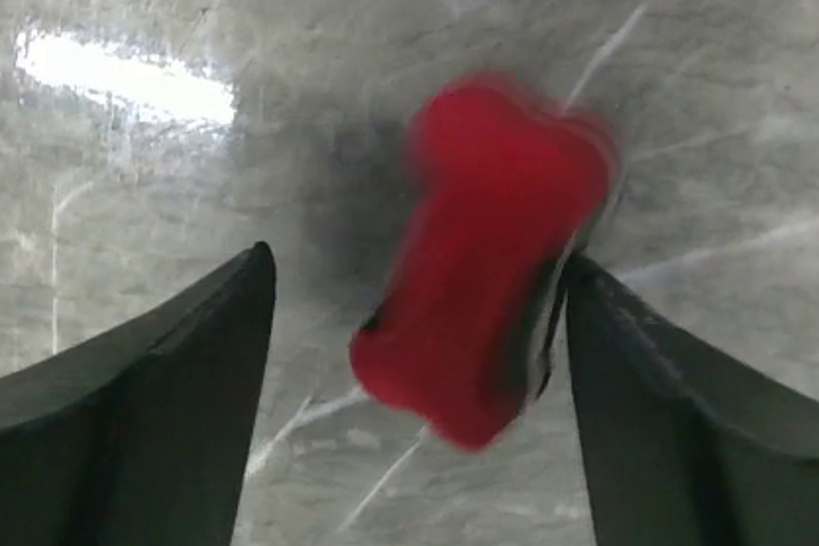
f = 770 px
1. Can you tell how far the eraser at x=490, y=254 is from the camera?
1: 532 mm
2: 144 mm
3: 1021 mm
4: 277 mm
2: 144 mm
